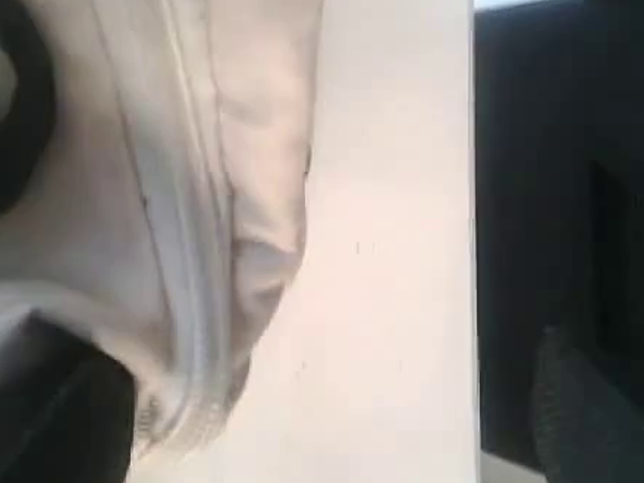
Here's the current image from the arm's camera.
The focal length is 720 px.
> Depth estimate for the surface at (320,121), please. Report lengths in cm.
21.4
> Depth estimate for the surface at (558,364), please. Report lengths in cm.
10.9
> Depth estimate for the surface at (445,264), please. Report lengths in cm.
22.4
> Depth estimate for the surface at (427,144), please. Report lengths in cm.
22.0
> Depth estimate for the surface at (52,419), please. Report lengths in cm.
9.0
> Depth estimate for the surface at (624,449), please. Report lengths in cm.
9.0
